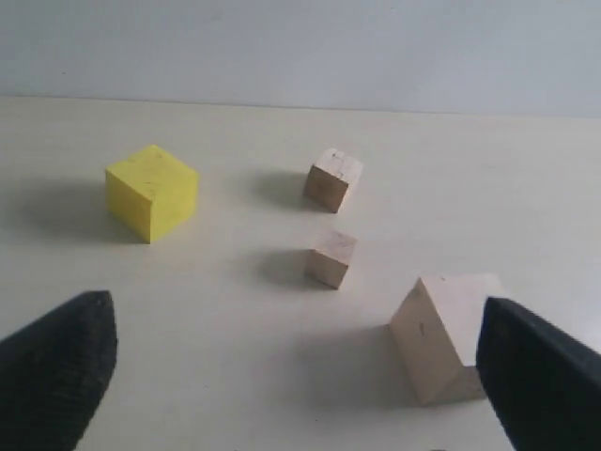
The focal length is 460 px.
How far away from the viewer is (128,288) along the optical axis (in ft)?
1.355

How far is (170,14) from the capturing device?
53.6 cm

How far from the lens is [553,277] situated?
0.555 m

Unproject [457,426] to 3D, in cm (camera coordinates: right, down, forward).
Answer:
(13.5, 18.7, 39.5)

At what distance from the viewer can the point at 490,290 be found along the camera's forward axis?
1.332ft

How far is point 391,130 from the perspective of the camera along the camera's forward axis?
2.311 feet

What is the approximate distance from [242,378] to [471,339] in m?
0.185

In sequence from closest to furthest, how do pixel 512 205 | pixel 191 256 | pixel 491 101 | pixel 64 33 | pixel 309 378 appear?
1. pixel 309 378
2. pixel 191 256
3. pixel 64 33
4. pixel 512 205
5. pixel 491 101

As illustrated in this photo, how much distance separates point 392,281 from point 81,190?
1.106 ft

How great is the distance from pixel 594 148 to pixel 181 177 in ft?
2.402

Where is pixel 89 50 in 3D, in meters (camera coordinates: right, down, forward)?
(-0.243, -0.179, 0.542)

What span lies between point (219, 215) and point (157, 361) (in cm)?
17.1

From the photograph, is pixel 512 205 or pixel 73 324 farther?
pixel 512 205

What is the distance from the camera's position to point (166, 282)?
0.426m

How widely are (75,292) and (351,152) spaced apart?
15.20 inches

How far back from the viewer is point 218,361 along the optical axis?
1.264ft

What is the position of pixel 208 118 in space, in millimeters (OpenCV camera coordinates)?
(-121, -114, 617)

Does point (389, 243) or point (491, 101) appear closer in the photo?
point (389, 243)

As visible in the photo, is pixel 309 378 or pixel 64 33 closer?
pixel 309 378

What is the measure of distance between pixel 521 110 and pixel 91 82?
2.291 ft

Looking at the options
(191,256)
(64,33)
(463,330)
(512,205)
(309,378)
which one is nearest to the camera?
(463,330)

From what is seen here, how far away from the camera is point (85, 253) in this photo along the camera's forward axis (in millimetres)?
428

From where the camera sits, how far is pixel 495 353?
4.42 inches
